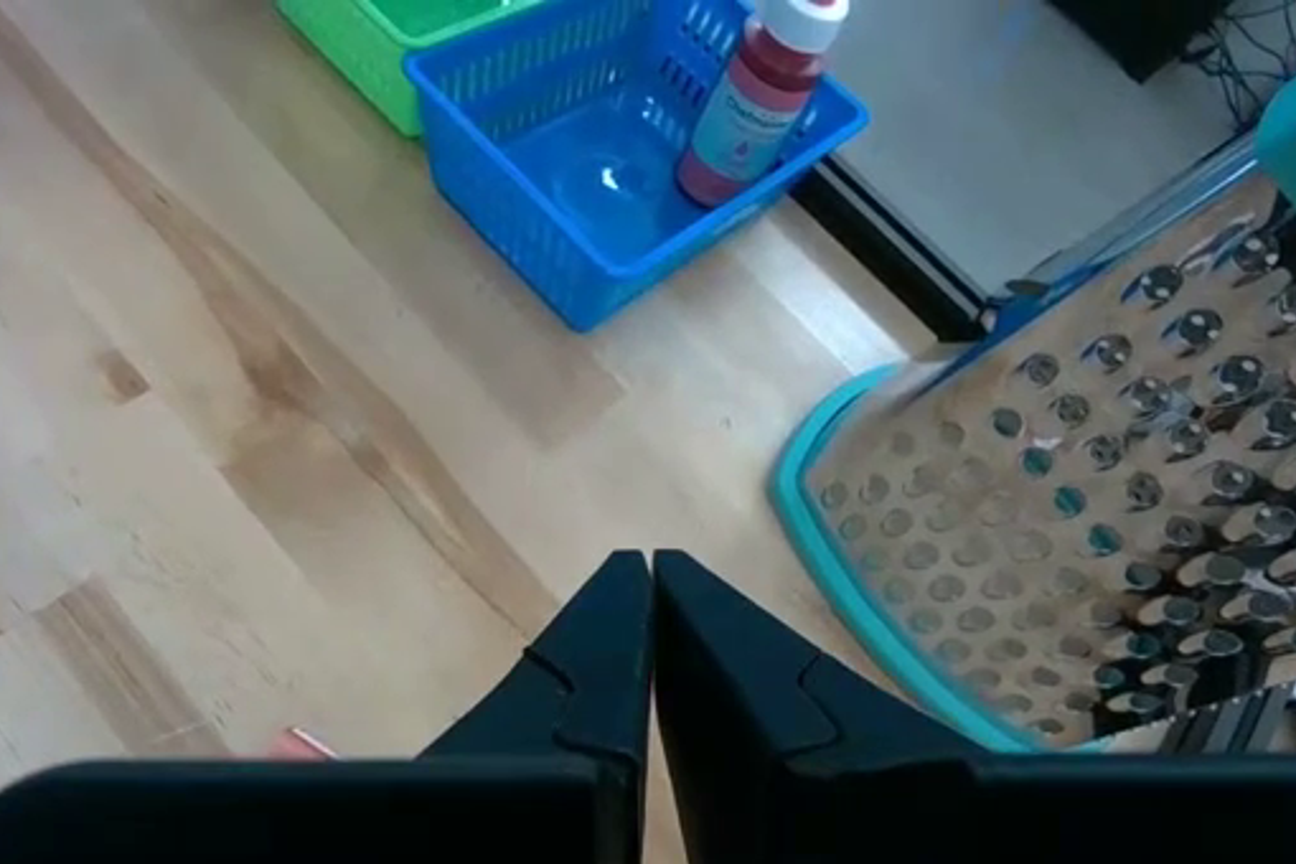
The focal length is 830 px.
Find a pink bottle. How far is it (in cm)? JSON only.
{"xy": [776, 67], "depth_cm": 29.7}
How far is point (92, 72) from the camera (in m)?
0.312
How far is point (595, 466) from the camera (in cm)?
29.3
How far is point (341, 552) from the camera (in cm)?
25.7
